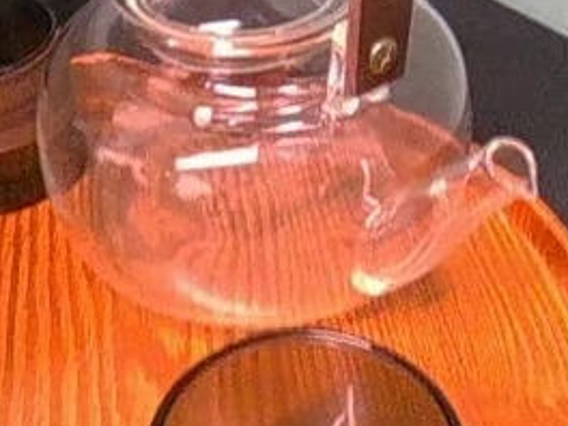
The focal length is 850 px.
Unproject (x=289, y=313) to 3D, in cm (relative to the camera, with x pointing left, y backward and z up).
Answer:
(-0.1, -25.4, -3.0)

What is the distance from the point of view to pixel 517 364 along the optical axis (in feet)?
0.870

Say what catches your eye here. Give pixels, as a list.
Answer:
- clear teapot (259, 140)

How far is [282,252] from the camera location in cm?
24.3

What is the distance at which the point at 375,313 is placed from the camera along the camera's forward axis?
0.282 meters

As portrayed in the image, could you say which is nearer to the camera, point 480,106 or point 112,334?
point 112,334

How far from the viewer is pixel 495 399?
0.255 meters

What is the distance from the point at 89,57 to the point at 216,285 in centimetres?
8.1

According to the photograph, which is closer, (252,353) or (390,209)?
(252,353)

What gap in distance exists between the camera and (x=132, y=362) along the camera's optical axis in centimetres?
26.8

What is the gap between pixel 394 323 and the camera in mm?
278

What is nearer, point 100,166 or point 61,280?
point 100,166

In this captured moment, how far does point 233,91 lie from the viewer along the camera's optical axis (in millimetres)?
237

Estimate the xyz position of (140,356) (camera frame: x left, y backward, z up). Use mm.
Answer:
(46, -269, -46)

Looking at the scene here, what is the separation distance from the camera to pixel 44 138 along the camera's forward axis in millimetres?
272

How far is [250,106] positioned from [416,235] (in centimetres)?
5.8

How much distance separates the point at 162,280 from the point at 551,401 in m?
0.123

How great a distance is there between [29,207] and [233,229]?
118 mm
